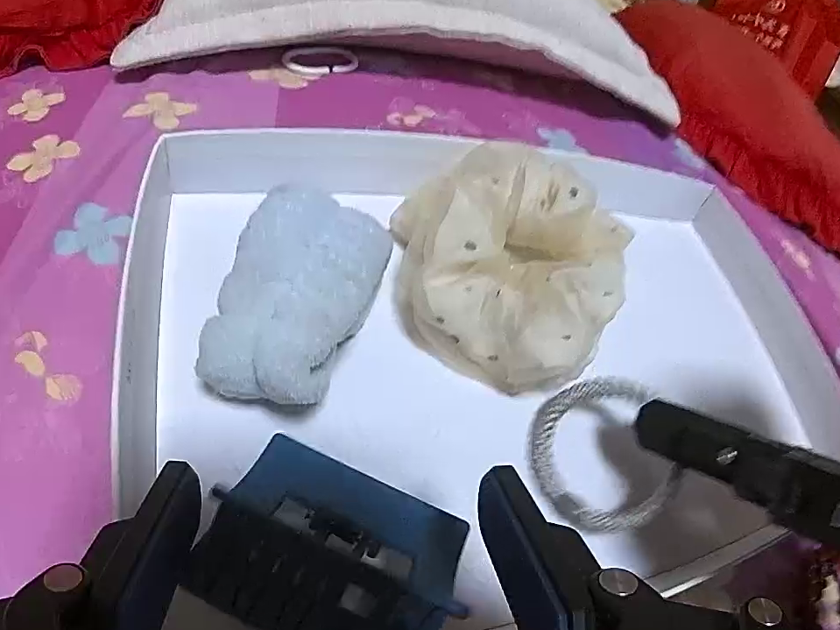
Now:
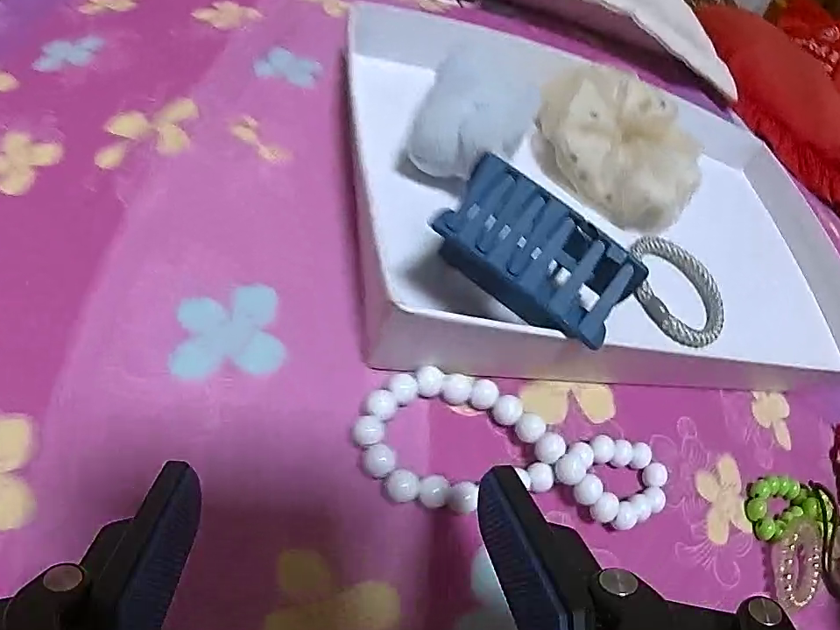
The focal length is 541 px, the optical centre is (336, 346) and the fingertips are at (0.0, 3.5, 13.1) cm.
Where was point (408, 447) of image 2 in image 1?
out of view
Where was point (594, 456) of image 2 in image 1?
out of view
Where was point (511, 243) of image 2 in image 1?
[283, 583]
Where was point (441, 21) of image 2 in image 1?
[272, 134]
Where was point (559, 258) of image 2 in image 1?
[348, 592]
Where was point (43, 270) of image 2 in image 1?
out of view
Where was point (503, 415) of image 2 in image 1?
out of view
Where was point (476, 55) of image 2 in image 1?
[285, 214]
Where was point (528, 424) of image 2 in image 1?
out of view
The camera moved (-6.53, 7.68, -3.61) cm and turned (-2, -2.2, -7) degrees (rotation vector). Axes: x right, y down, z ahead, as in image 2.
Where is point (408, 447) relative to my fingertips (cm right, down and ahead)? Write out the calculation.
Same point in image 1: out of view, so can't triangulate
Depth by eye ≈ 15.6 cm
Right of the camera = (x − centre x) × depth ÷ focal length = (408 − 336) × 15.6 ÷ 541 = 2.1 cm
Down from the camera = (y − centre y) × depth ÷ focal length = (447 − 346) × 15.6 ÷ 541 = 2.9 cm
From the fingertips = (right, down, depth) − fingertips = (2.1, 2.9, 15.6) − (0.0, 3.5, 13.1) = (2.1, -0.6, 2.5) cm
Would the fingertips close on that exact spot? no
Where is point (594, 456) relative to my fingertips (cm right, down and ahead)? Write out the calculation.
Same point in image 1: out of view, so can't triangulate
Depth by eye ≈ 15.9 cm
Right of the camera ≈ 8.4 cm
Down from the camera ≈ 3.6 cm
From the fingertips = (right, down, depth) − fingertips = (8.4, 3.6, 15.9) − (0.0, 3.5, 13.1) = (8.4, 0.1, 2.8) cm
Would the fingertips close on that exact spot? no
